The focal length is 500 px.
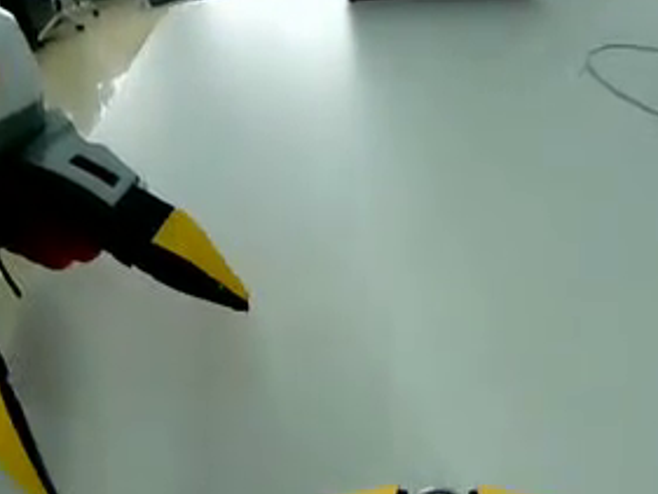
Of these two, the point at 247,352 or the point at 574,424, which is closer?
the point at 574,424

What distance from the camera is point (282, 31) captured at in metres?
0.48

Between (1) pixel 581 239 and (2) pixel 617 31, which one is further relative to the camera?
(2) pixel 617 31

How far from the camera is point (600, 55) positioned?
15.61 inches

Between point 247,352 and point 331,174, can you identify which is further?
point 331,174

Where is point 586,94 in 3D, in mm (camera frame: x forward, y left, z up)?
(342, -201, 126)

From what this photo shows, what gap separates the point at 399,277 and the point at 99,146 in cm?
15.6

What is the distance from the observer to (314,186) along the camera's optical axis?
0.958 feet

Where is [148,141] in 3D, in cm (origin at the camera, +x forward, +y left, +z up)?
(35.4, 14.1, 7.9)

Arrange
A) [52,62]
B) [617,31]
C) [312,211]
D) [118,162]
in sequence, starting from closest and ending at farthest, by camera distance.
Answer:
[118,162] < [312,211] < [617,31] < [52,62]

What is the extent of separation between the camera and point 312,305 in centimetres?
23.1

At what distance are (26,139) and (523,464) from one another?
0.817ft

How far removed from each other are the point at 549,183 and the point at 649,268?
0.268 ft

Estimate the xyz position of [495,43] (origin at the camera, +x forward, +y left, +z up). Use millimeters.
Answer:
(419, -150, 196)

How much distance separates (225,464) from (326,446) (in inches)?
1.66

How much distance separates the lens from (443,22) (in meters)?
0.46

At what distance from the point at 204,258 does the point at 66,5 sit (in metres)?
4.13

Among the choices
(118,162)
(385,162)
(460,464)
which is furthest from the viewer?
(385,162)

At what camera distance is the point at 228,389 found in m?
0.20

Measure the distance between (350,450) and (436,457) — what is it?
34 millimetres

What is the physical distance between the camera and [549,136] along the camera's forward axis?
0.31m

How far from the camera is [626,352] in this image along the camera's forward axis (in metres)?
0.19

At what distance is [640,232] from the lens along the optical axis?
0.772 ft
